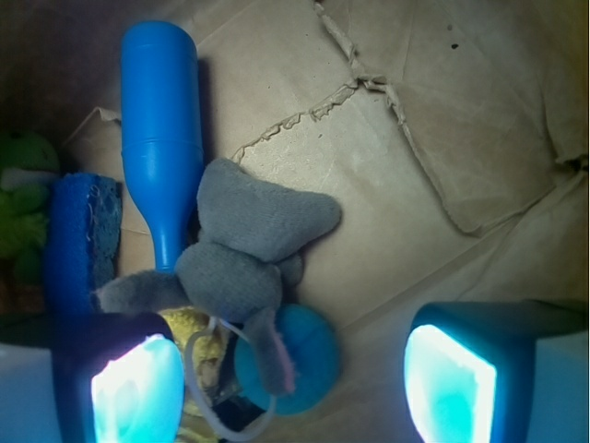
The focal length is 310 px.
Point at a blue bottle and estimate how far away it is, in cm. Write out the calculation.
Location: (162, 142)
Endpoints: (122, 149), (201, 144)
Apparent size = sqrt((201 - 122)^2 + (149 - 144)^2) = 79 px
Physical size ≈ 3.1 cm
Depth = focal length * physical size / apparent size = 310 * 3.1 / 79 = 12.2 cm
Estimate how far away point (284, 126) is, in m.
0.14
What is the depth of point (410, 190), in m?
0.13
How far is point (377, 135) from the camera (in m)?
0.13
